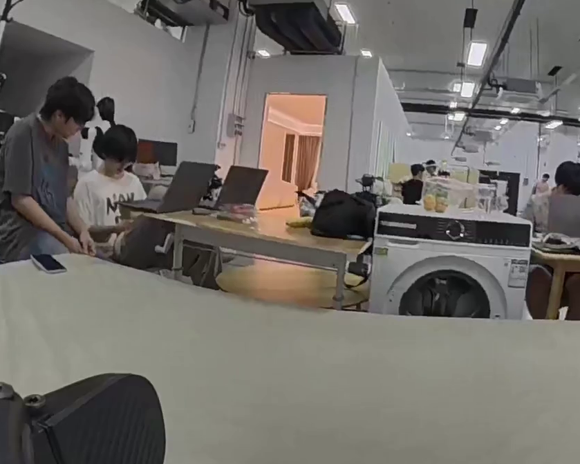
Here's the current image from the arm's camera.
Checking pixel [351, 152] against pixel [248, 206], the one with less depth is pixel [248, 206].
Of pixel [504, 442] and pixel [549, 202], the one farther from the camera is pixel [549, 202].
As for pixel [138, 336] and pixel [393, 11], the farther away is pixel [393, 11].
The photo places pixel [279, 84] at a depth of 604 cm.
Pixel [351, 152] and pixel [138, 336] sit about 544 cm from each other.
